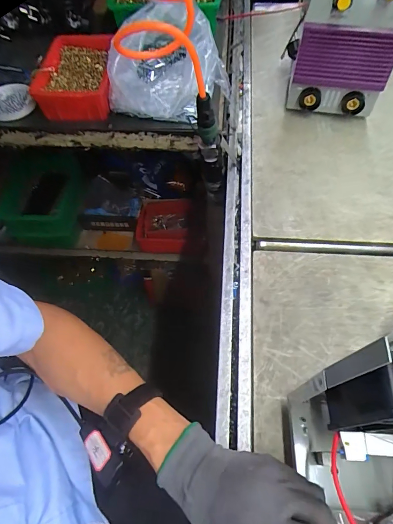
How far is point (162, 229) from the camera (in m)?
0.90
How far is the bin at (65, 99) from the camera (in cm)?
64.7
